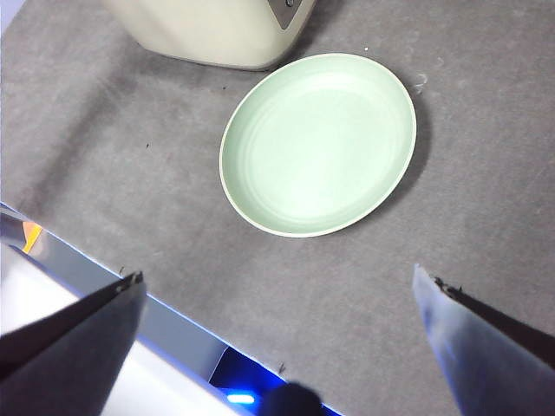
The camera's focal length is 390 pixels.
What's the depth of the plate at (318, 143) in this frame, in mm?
394 mm

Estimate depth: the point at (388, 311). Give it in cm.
32.3 cm

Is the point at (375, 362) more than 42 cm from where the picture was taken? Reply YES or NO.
NO

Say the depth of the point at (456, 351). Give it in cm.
10.9 cm

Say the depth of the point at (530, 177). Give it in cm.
31.9 cm

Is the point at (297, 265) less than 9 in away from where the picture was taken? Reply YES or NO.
NO

